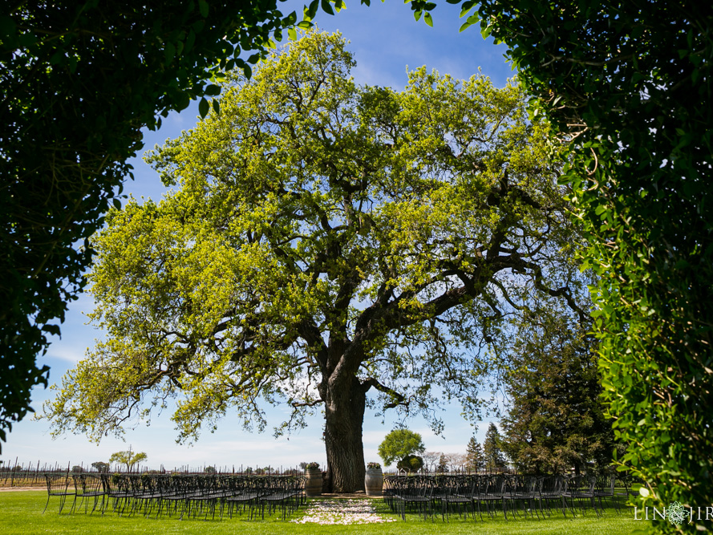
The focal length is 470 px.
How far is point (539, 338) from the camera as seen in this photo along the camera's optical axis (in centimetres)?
1574

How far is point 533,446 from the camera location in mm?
21779

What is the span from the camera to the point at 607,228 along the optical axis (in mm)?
3119

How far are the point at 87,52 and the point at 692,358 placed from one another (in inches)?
159

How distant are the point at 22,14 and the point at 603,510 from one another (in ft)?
57.5

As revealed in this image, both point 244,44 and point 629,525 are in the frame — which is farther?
point 629,525

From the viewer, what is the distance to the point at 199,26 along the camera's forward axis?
8.99 ft

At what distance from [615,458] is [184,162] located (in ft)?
52.0

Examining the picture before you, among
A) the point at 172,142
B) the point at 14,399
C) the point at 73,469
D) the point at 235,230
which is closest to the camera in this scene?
the point at 14,399

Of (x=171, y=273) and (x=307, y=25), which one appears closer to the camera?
(x=307, y=25)

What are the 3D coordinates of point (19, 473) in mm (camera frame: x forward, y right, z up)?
(30175, -21805, -13333)

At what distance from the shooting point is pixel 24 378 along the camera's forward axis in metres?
2.75

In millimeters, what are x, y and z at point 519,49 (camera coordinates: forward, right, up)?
(3630, 1244, 1669)

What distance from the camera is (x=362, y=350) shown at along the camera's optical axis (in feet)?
49.7

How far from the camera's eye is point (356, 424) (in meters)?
16.1

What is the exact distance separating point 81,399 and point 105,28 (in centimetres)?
1358

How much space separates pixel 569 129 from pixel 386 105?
42.6 ft

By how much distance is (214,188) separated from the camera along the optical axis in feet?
51.3

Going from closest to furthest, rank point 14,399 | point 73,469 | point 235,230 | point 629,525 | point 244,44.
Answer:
point 14,399
point 244,44
point 629,525
point 235,230
point 73,469

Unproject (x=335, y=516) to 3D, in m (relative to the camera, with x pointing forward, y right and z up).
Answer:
(10.82, -0.48, -5.72)

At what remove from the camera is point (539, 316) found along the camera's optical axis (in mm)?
14941

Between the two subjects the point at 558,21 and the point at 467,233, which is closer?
the point at 558,21

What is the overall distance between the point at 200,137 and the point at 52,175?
43.4ft
